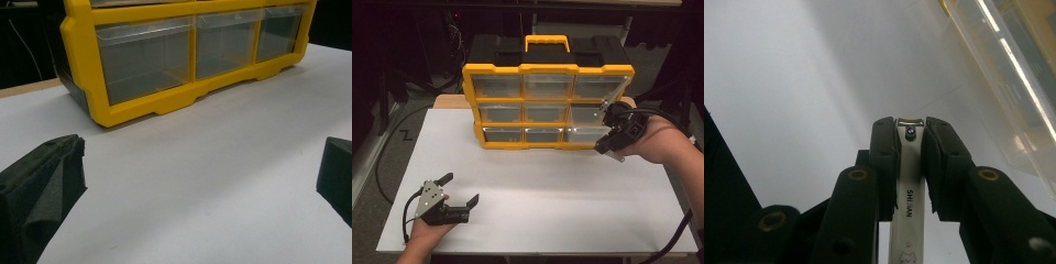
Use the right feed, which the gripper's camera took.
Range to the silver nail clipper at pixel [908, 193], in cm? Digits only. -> 9.1
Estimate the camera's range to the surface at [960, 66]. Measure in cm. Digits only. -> 29.7
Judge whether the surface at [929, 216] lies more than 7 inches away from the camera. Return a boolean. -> true
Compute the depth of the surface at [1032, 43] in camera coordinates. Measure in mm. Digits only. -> 185
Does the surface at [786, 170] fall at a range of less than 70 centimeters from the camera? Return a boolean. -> true
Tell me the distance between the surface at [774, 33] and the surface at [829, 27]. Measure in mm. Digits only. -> 68
